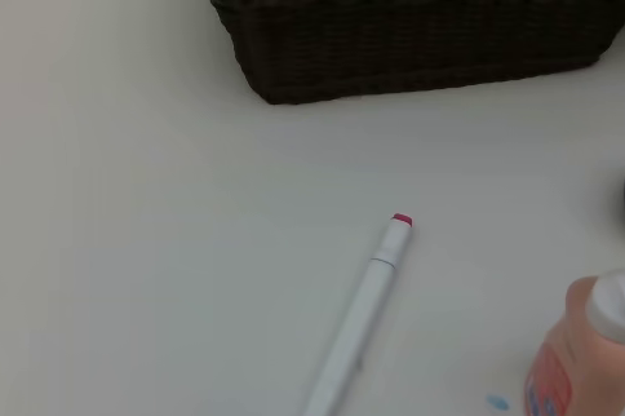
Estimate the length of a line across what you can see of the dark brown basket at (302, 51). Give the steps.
Real span ≈ 23.1 cm
Edges: (235, 51), (602, 51)
Span in pixels = 602 - 235 = 367 px
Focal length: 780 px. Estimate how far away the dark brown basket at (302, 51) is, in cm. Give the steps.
Distance = focal length · real span / span in pixels = 780 · 23.1 / 367 = 49.1 cm
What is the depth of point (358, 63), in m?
0.47
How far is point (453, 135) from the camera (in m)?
0.49
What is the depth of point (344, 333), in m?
0.40
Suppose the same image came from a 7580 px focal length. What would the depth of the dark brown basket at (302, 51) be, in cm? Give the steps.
Distance = focal length · real span / span in pixels = 7580 · 23.1 / 367 = 477.1 cm
